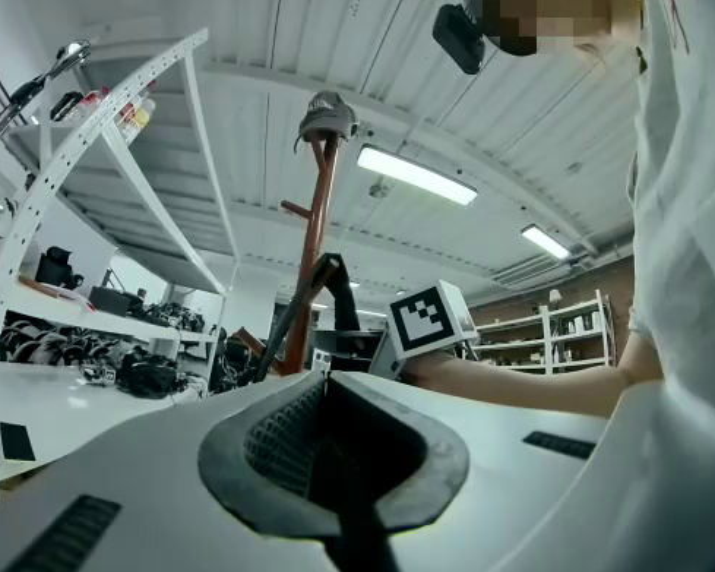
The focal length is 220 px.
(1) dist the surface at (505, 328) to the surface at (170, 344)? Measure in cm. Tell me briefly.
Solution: roughly 541 centimetres
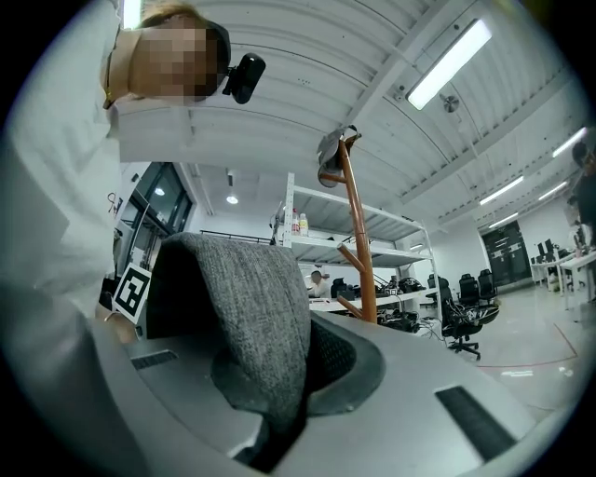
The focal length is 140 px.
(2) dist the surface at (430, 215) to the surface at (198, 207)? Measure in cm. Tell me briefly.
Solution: roughly 878 centimetres
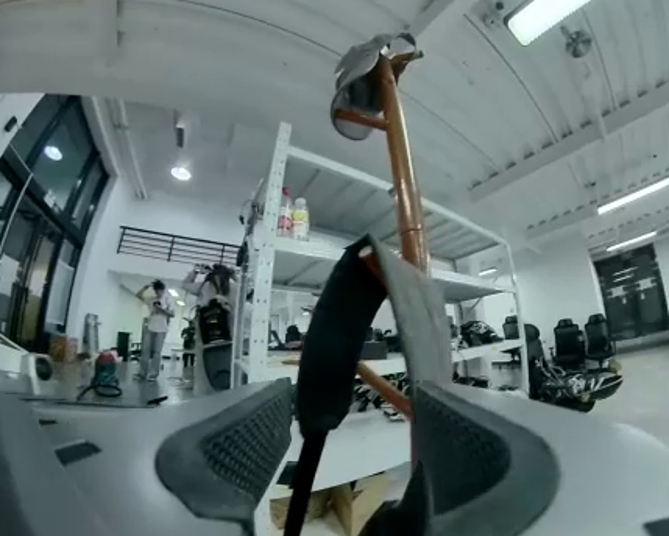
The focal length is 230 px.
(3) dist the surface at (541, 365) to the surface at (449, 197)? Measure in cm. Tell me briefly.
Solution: roughly 225 centimetres
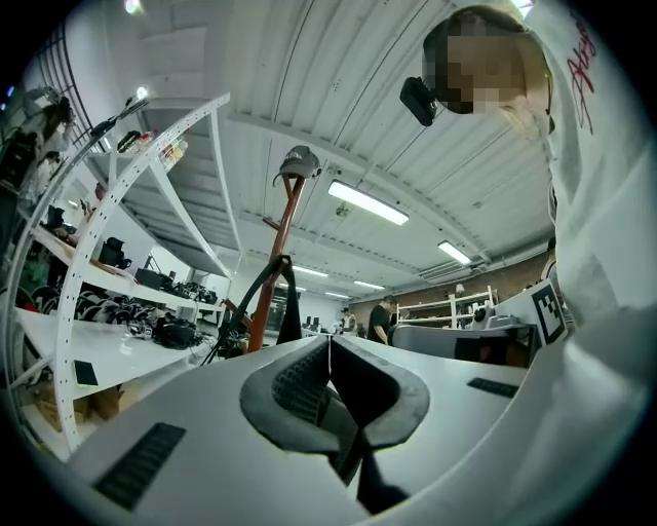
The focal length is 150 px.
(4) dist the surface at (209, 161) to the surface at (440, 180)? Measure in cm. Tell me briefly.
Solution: roughly 248 centimetres
